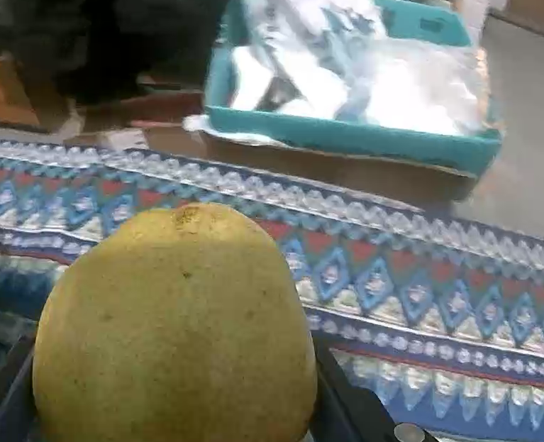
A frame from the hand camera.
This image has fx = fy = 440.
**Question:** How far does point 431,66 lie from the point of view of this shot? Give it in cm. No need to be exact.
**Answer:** 46 centimeters

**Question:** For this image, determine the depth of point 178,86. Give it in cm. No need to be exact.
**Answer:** 83 centimeters

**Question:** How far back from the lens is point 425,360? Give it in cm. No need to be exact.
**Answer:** 32 centimeters

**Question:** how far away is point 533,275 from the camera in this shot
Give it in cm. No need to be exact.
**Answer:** 34 centimeters

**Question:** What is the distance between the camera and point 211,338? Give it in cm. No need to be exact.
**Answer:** 8 centimeters

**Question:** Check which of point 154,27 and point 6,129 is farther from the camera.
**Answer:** point 6,129

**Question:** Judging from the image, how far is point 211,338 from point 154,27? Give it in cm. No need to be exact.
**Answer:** 60 centimeters

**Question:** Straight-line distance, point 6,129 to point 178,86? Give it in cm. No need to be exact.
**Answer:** 46 centimeters

